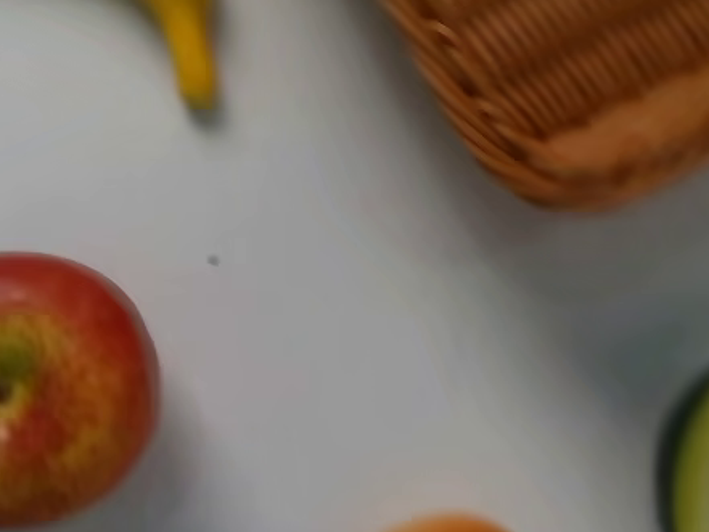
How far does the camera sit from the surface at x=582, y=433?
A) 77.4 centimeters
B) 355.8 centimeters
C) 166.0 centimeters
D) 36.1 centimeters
D)
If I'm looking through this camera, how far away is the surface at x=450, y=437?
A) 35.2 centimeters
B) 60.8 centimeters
A)
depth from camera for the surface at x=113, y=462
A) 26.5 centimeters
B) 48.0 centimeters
A)
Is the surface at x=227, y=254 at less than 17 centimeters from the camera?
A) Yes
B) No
B)
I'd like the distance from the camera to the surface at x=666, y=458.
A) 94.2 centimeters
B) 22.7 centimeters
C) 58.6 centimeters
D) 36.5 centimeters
D)
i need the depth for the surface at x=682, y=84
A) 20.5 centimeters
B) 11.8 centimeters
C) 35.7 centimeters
C)
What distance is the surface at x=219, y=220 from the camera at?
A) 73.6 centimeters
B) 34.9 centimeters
B)
